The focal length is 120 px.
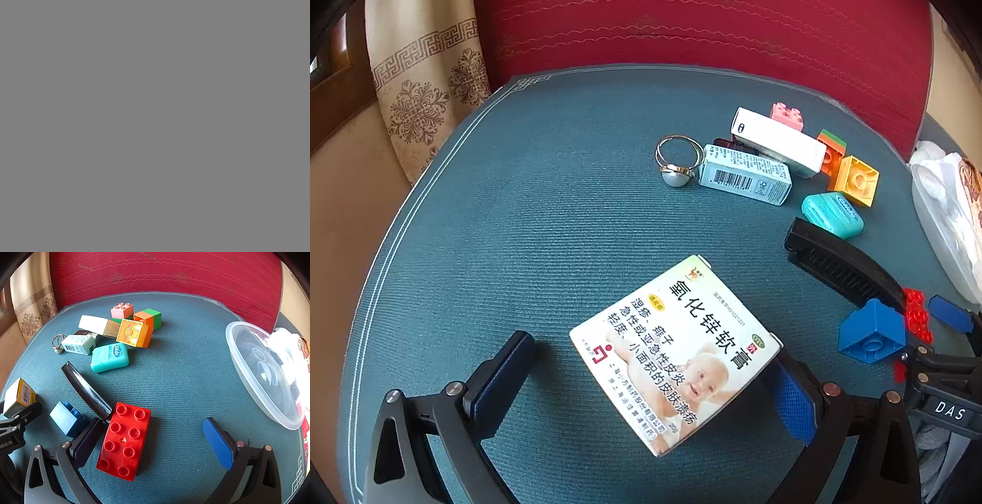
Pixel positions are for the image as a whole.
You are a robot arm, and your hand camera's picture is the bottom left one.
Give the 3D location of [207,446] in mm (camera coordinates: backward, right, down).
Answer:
(-96, 53, 60)

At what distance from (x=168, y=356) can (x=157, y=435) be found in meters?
0.106

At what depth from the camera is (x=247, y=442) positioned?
9.1 centimetres

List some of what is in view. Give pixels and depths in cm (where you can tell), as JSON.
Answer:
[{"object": "red eight-stud brick", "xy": [124, 441], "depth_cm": 8.4}, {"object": "white box", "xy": [94, 324], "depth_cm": 15.0}, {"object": "black comb", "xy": [85, 391], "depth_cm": 10.2}, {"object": "blue brick", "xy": [65, 421], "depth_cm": 7.8}, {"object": "pearl ring", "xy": [57, 343]}, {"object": "teal floss box", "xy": [110, 357], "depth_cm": 13.8}]

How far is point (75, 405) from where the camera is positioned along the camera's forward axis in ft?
0.388

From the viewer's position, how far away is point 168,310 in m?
0.266

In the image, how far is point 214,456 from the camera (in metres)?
0.089

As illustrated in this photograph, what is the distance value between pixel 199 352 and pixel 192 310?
203mm

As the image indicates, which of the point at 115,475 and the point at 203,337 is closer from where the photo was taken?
the point at 115,475

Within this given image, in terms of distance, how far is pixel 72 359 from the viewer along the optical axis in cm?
16.1

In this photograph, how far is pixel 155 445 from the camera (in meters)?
0.099

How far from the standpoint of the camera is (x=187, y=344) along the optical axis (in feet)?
0.584

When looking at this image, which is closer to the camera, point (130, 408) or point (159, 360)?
point (130, 408)

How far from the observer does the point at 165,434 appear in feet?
0.342

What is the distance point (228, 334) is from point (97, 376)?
197mm

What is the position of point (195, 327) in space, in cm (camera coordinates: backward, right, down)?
(-21.3, 8.9, -11.7)

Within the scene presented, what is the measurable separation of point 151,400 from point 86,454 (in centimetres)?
8.2

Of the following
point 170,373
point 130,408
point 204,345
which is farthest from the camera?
point 204,345
